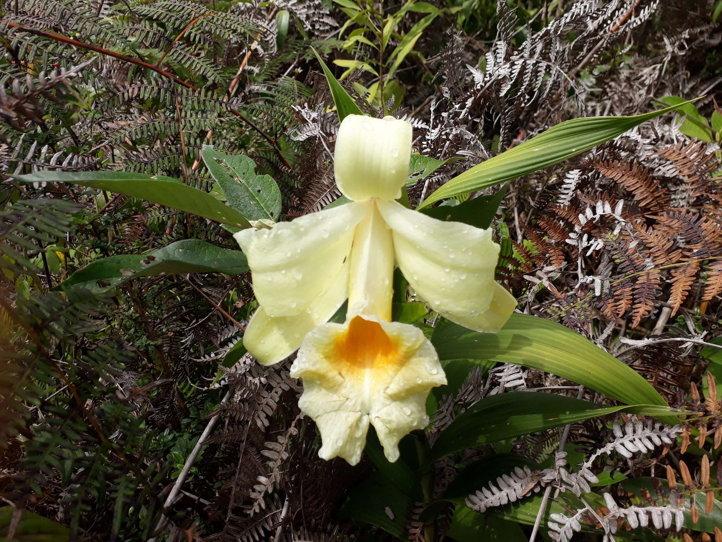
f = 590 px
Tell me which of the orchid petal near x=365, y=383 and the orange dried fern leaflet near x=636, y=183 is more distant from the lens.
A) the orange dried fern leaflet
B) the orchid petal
A
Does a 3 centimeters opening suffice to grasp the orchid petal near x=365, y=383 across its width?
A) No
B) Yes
A
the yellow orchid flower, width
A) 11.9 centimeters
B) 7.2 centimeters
A
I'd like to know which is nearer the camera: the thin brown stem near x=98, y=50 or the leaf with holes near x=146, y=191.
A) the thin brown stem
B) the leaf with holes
B
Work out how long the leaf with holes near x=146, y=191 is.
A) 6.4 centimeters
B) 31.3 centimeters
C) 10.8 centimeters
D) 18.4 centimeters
C
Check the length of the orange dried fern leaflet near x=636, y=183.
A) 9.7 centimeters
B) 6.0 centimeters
B
